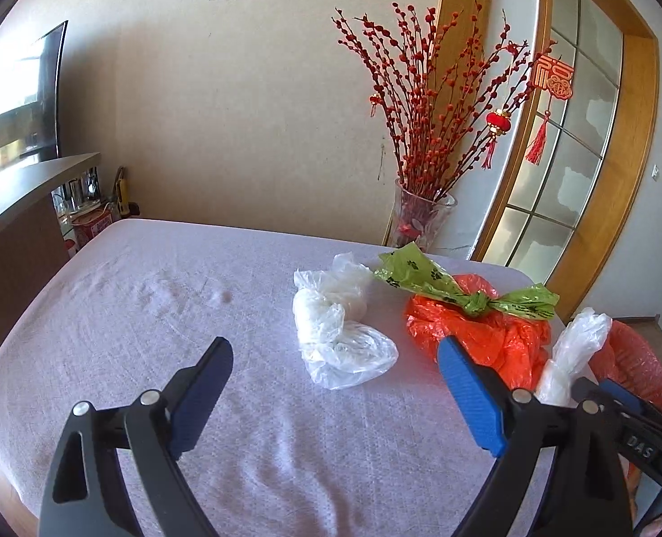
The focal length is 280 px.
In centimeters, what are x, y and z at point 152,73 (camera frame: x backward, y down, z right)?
(-59.1, -63.5, -58.8)

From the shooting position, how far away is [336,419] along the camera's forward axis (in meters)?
0.176

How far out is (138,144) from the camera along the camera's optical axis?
73.2 centimetres

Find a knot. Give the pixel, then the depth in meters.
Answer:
(475, 303), 0.235 meters

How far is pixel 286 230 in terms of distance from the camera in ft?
3.128

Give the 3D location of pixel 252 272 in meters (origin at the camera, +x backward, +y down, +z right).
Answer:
(-0.298, 0.004, -0.087)

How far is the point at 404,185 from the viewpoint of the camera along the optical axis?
511 millimetres

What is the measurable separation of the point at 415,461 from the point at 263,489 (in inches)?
4.08

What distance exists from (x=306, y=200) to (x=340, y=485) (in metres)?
0.840

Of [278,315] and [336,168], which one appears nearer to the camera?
[278,315]

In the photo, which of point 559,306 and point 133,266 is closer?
point 133,266

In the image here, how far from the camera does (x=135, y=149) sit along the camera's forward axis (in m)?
0.743

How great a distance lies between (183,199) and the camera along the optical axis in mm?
871

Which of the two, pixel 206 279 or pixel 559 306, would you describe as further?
pixel 559 306

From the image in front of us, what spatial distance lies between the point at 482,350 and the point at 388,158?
73.6 centimetres

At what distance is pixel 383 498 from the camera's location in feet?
0.421

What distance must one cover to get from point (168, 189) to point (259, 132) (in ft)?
1.310

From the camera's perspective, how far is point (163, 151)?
75.9 centimetres
